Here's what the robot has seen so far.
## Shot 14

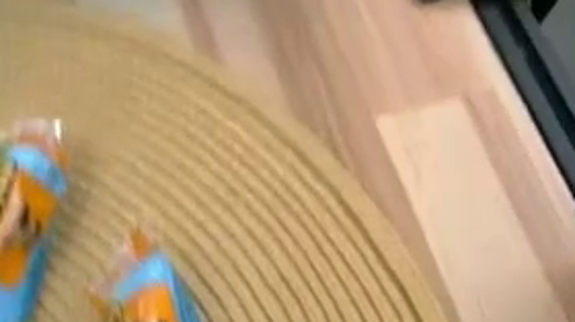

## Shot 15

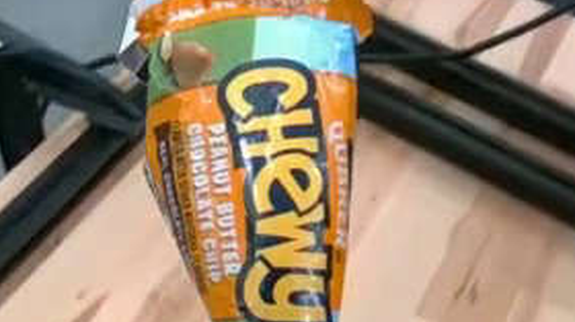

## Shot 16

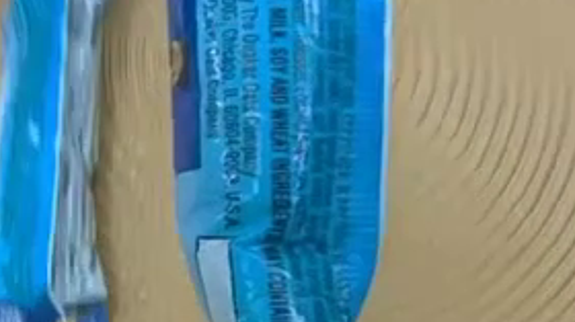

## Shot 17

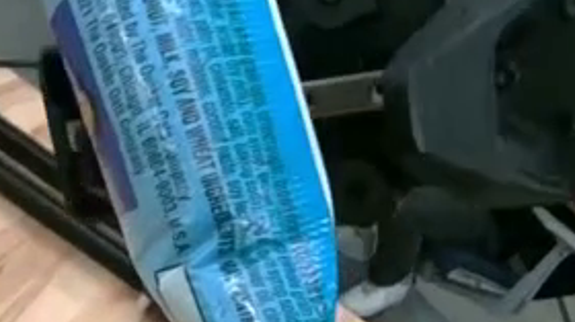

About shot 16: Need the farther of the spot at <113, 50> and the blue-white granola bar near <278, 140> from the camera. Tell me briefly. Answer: The spot at <113, 50> is farther.
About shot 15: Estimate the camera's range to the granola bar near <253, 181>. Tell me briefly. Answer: The camera is 8 cm from the granola bar near <253, 181>.
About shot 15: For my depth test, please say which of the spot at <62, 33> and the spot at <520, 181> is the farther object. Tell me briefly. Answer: The spot at <62, 33> is the more distant one.
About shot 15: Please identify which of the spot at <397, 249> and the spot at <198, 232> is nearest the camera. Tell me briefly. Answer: Pretty sure it's the spot at <198, 232>.
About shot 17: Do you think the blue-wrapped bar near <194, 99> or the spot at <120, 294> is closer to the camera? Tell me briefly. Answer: The blue-wrapped bar near <194, 99> is in front.
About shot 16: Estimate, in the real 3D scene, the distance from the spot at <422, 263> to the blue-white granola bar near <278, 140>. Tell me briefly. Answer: Estimated: 14 cm.
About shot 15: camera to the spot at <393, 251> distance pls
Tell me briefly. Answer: 38 cm or so.
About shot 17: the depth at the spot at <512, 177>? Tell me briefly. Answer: Depth: 14 cm.
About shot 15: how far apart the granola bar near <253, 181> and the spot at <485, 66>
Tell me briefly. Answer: I get 41 cm.
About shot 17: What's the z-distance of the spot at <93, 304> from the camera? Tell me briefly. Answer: Roughly 51 cm from the viewpoint.
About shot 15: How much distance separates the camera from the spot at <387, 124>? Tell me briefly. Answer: 44 cm or so.
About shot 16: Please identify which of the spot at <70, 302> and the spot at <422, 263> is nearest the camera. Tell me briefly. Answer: The spot at <70, 302> is closest.
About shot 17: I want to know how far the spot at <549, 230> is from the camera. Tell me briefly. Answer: Estimated at 236 cm.
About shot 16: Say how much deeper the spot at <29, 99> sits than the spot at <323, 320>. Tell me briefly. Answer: About 10 cm further away.
